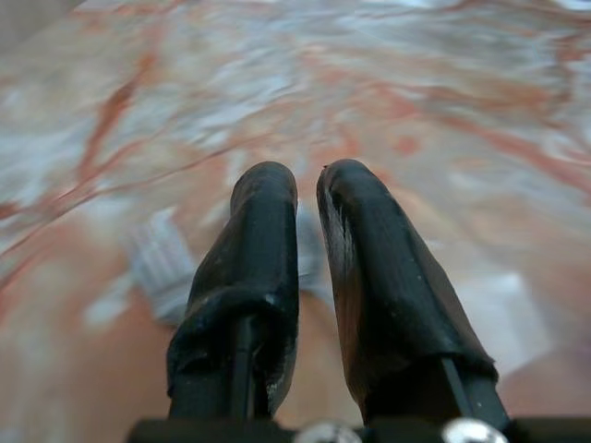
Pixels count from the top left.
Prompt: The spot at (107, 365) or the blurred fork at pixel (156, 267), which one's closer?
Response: spot at (107, 365)

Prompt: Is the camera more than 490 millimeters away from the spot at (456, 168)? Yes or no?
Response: No.

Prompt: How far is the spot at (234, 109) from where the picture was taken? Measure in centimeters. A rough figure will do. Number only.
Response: 29

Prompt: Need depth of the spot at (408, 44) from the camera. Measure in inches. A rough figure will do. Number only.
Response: 16

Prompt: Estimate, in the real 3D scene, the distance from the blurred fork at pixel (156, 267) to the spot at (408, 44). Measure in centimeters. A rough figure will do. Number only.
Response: 37

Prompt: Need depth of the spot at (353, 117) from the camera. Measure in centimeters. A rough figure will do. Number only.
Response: 29

